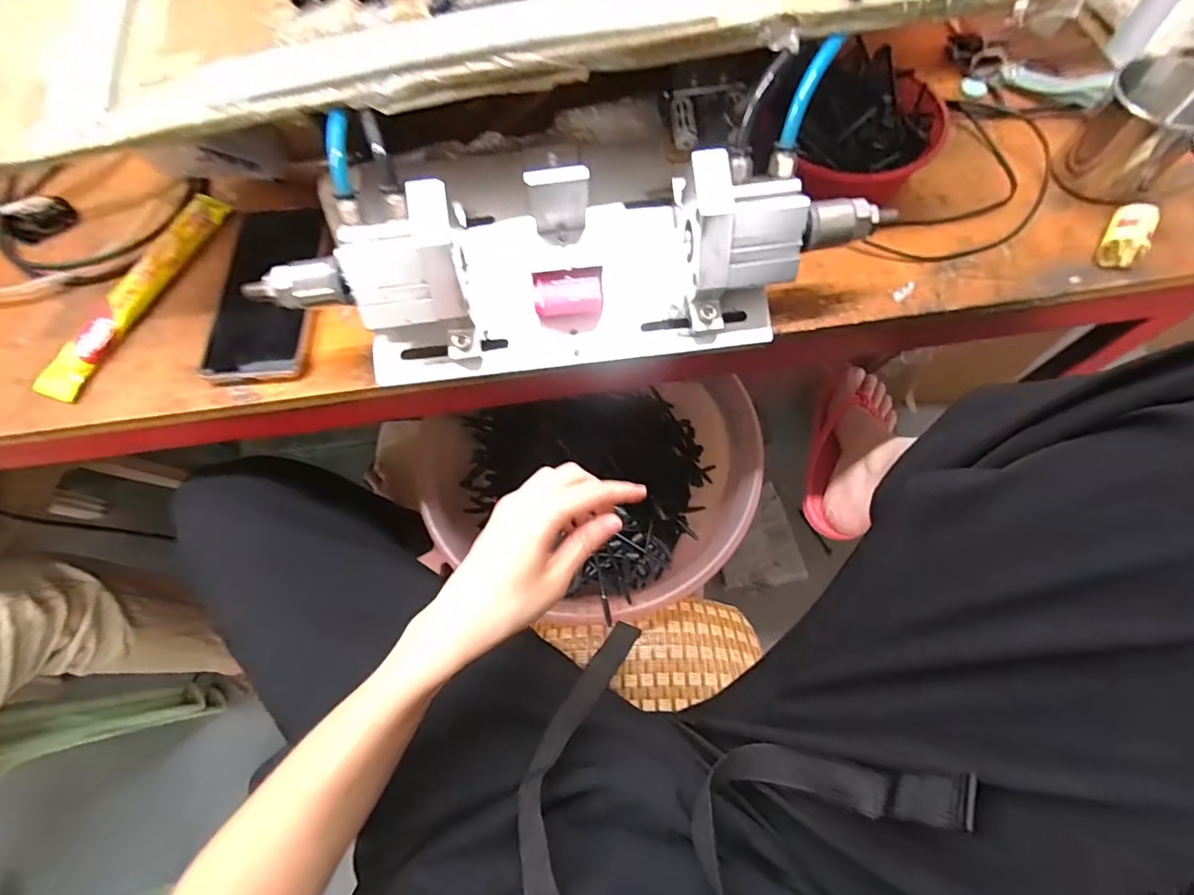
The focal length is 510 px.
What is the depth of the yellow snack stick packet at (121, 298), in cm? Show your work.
Opposite edges: (216, 198), (48, 397)
Real size ≈ 21.1 cm
Apparent size = √((216 - 48)² + (397 - 198)²) = 260 px
Distance from the camera = focal length · real size / apparent size = 510 · 21.1 / 260 = 41.4 cm
